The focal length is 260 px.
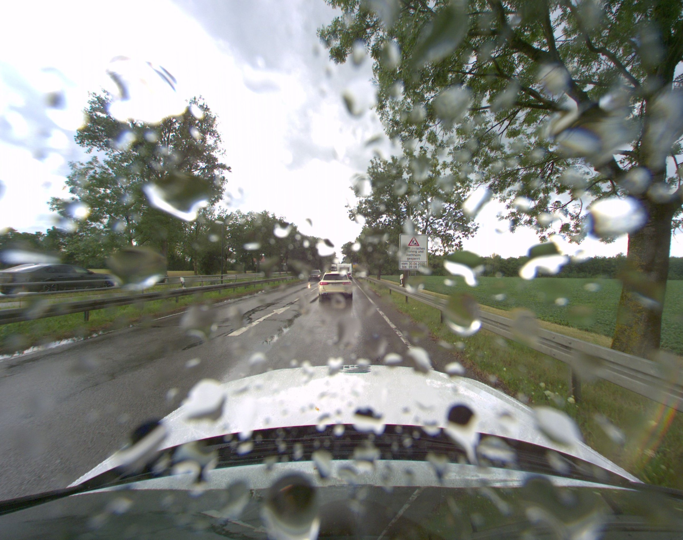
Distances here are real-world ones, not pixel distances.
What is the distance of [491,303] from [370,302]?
13.9 metres

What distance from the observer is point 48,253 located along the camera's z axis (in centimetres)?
7788

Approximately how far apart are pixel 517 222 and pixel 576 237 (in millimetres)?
1876

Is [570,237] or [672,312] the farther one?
[672,312]

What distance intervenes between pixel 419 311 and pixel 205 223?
138ft

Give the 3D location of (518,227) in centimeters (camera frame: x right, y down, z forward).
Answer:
(707, -163, 1047)

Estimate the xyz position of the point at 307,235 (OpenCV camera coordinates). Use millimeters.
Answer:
(-9670, -8157, 63696)

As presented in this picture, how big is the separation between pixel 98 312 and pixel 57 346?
434cm

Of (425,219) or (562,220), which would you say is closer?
(562,220)

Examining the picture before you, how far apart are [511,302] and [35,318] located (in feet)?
81.5

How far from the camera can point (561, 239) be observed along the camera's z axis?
10528 millimetres

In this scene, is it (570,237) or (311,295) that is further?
(311,295)

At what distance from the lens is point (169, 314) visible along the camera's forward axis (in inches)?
377

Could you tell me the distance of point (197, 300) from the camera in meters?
12.5

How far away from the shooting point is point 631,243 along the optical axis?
5.12 m

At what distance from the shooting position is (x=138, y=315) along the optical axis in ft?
28.2

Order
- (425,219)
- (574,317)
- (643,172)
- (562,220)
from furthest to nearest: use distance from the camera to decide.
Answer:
1. (425,219)
2. (574,317)
3. (562,220)
4. (643,172)

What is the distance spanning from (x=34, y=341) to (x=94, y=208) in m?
27.7

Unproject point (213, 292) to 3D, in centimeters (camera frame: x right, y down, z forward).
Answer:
(-873, 156, 1675)

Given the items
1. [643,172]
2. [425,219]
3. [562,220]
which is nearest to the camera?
[643,172]

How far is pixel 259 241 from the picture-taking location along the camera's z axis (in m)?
48.7

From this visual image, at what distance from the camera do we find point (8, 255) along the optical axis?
259 feet

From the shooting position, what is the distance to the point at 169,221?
1131 inches
